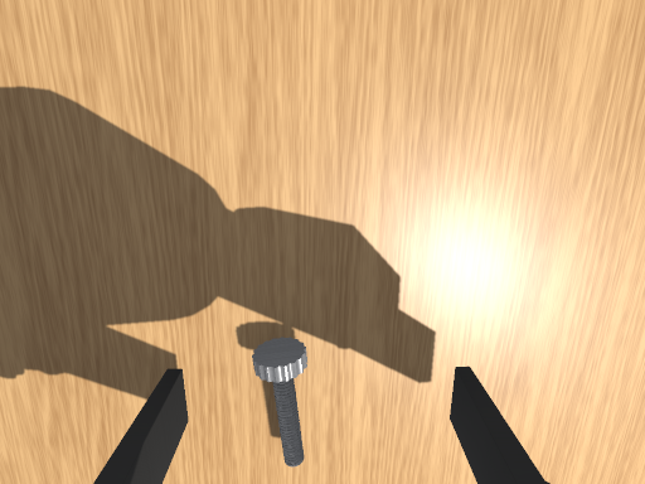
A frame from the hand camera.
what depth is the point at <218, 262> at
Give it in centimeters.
14.6 centimeters from the camera.

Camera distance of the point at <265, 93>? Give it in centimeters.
Approximately 13.1 centimeters.

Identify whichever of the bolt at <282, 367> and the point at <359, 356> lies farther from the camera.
the point at <359, 356>

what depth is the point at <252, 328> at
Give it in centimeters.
That's 15.6 centimeters.

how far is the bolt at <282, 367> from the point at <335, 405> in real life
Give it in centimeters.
4.3 centimeters

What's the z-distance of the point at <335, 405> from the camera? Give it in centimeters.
Estimated at 17.0 centimeters.

